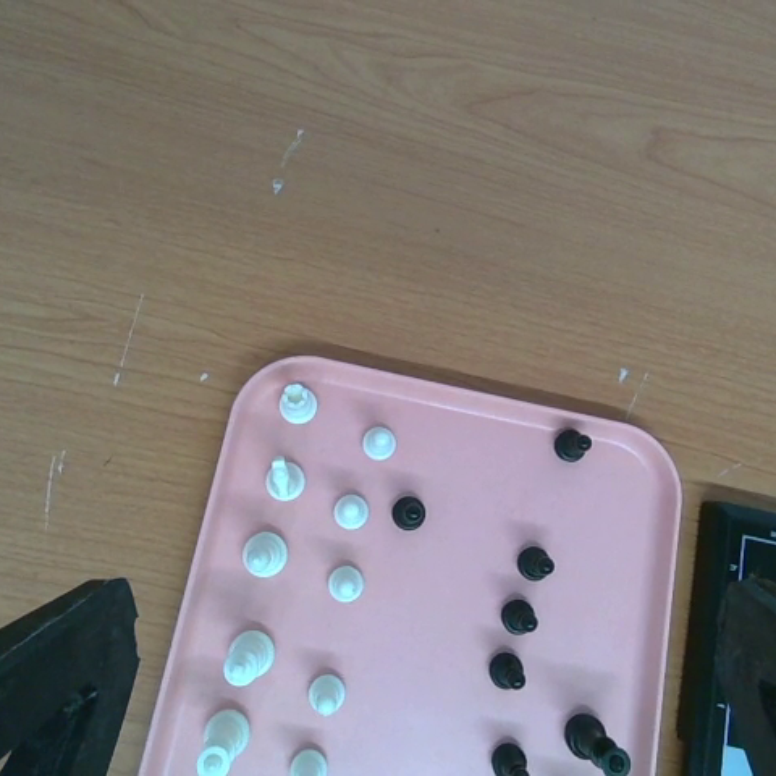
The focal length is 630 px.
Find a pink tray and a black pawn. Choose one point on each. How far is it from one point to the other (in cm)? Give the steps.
Pink tray: pixel (409, 647), depth ≈ 28.7 cm
Black pawn: pixel (586, 736), depth ≈ 28.1 cm
Gap across the image ≈ 8.8 cm
Depth gap = 28.7 - 28.1 = 0.6 cm
Straight-line distance = √(gap across the image² + depth gap²) = √(8.8² + 0.6²) = 8.8 cm
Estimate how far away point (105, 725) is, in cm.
8.6
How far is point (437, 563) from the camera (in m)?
0.30
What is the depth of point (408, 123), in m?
0.34
